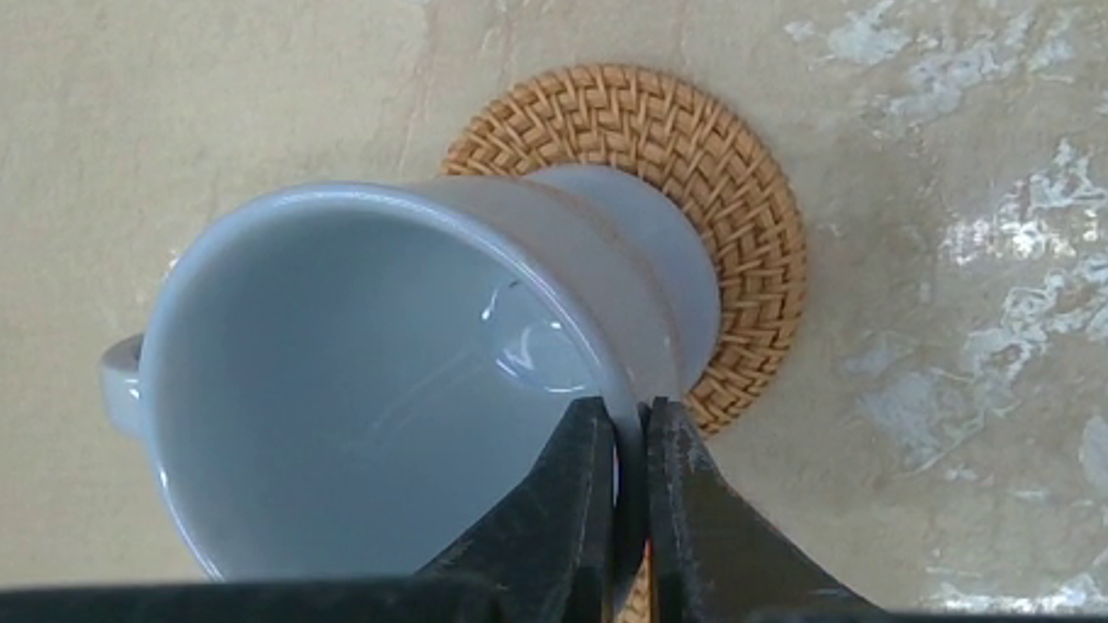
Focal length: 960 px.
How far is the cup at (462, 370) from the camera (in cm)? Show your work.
True span ≈ 12.3 cm
Endpoints: (105, 396), (709, 353)
Span in pixels = sqrt((709 - 105)^2 + (396 - 353)^2) = 606 px
Distance = focal length * true span / span in pixels = 960 * 12.3 / 606 = 19.5 cm
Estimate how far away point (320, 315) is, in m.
0.168
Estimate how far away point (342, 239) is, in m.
0.154
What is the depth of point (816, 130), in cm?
23.0
